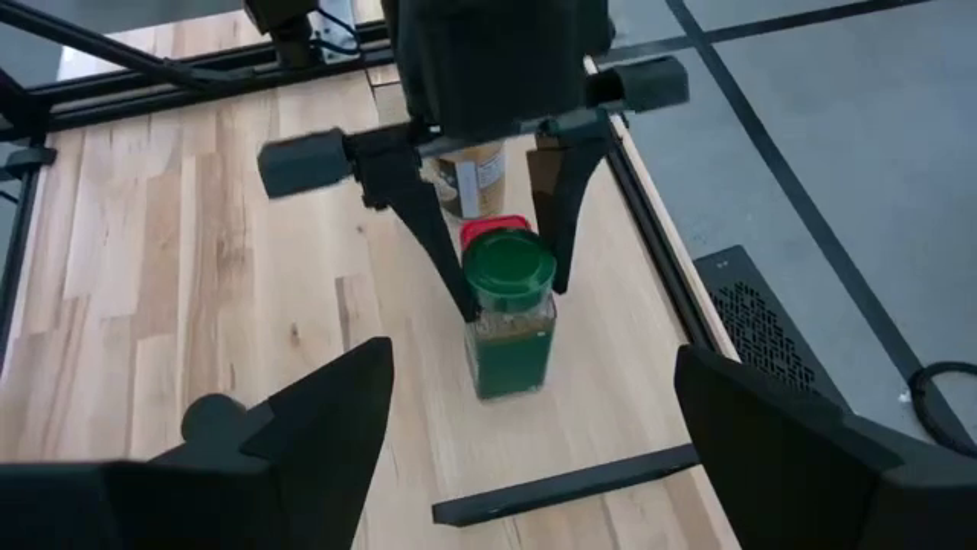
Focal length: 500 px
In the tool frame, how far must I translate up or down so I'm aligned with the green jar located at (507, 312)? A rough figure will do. down: 4 cm
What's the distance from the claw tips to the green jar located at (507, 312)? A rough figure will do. 12 cm
